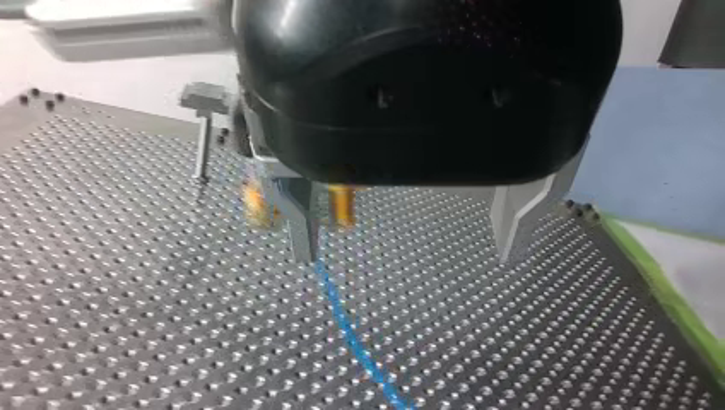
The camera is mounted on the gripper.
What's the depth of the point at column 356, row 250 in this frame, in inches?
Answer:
around 21in
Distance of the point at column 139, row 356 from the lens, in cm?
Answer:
around 36cm
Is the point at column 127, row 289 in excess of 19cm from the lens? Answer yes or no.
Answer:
yes
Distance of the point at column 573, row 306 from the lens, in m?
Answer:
around 0.55m
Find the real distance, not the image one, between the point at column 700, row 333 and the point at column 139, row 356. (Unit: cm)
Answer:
around 56cm
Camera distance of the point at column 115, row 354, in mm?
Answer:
around 355mm
